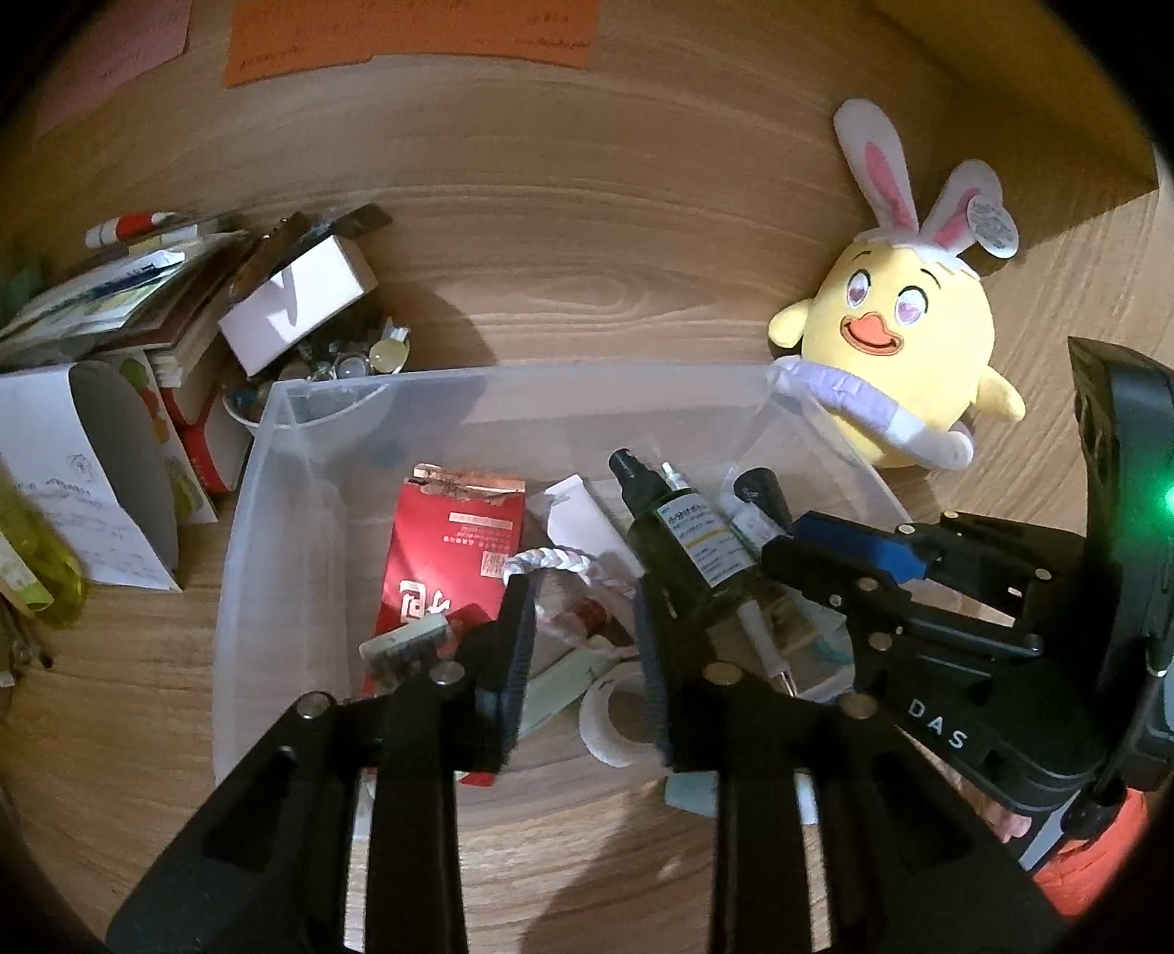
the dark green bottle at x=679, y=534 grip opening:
4 cm
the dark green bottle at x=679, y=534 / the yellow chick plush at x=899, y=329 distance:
21 cm
